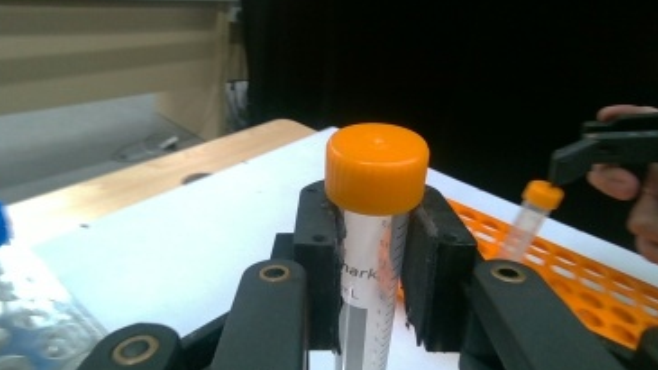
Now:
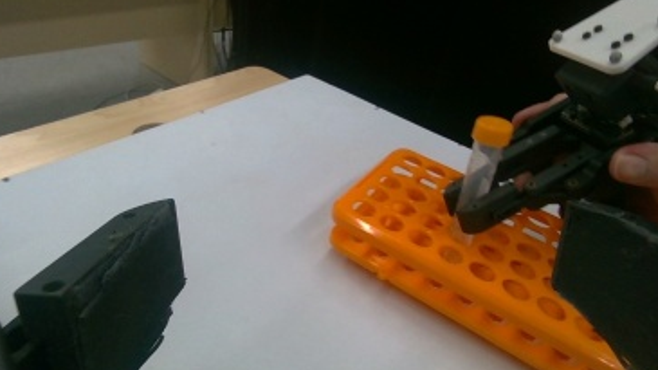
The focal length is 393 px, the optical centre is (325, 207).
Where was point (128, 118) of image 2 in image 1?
[177, 168]
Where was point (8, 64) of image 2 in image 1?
[31, 115]
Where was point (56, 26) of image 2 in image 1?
[84, 81]
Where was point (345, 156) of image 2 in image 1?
hidden
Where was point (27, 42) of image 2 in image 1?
[57, 96]
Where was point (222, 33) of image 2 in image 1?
[232, 83]
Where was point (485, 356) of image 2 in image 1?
out of view
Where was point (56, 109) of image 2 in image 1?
[76, 156]
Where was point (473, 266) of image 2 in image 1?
hidden
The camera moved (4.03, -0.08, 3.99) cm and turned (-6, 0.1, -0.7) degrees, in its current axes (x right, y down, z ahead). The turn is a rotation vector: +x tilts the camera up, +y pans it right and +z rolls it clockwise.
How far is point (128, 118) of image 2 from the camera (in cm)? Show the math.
In image 1: (177, 168)
Lens distortion: small
With the camera's turn undone = (177, 168) rotated by (6, -0.1, 0.7) degrees = (175, 124)
Parallax in x = 175 − 128 = 47 px
Pixels from centre = 175 − 325 = -150 px
Depth = (focal length × move right − pixels from centre × move ahead) ÷ parallax = (393 × 4.03 − (-150) × 3.99) ÷ 47 = (1583.79 − (-598.5)) ÷ 47 = 2182.29 ÷ 47 = 46.4 cm
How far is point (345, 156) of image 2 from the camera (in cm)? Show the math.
In image 1: hidden, so can't triangulate
Depth ≈ 42.7 cm
